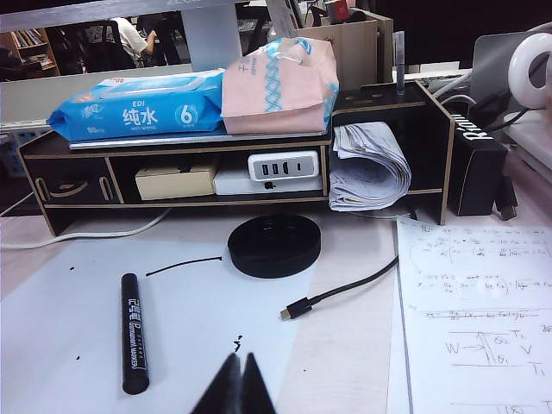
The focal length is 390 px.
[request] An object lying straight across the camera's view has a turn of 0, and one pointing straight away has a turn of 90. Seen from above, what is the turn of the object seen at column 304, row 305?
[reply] about 27 deg
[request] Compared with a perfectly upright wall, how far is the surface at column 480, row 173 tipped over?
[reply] about 1 deg
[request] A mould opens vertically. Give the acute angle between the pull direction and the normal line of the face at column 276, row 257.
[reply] about 12 deg
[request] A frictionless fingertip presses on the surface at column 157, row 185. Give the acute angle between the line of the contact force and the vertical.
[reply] about 89 deg
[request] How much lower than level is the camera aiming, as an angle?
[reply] about 28 deg
